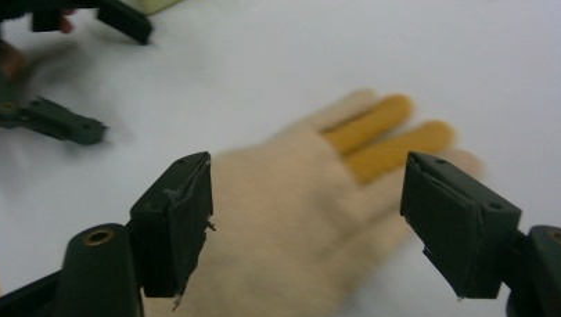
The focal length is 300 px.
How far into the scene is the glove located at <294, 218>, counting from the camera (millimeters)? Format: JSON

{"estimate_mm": 160}

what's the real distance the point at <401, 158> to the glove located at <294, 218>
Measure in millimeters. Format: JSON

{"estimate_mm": 68}

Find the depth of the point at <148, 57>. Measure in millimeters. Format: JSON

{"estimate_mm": 236}

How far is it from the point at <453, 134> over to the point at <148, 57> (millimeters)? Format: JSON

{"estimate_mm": 224}

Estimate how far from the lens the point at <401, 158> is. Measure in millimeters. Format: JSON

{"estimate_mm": 167}

